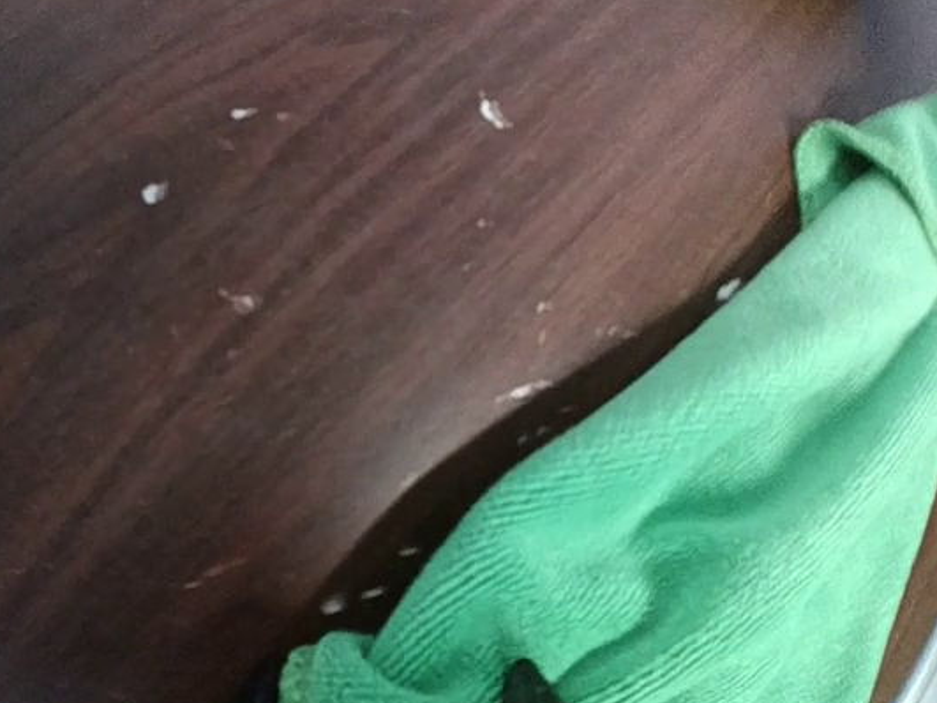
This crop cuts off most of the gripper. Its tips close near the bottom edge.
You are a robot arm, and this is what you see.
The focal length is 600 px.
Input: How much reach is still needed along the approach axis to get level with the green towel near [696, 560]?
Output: 9 mm along the approach axis.
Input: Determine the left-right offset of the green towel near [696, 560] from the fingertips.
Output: Estimate: 53 mm to the right.
